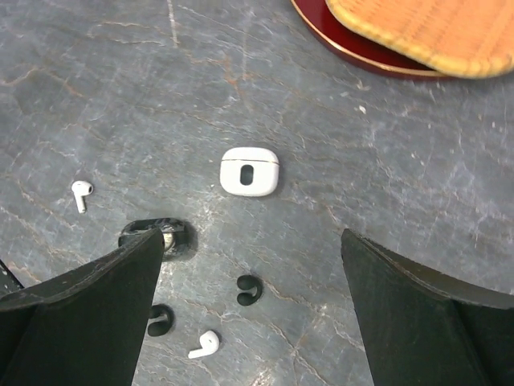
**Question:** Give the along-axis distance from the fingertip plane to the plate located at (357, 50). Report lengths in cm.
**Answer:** 21.3 cm

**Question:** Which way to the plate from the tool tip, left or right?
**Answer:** Right

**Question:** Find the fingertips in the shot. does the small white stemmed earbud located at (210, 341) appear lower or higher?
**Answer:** Lower

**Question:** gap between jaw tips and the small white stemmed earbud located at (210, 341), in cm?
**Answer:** 16.5 cm

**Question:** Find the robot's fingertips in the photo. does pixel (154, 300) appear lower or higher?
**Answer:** Lower

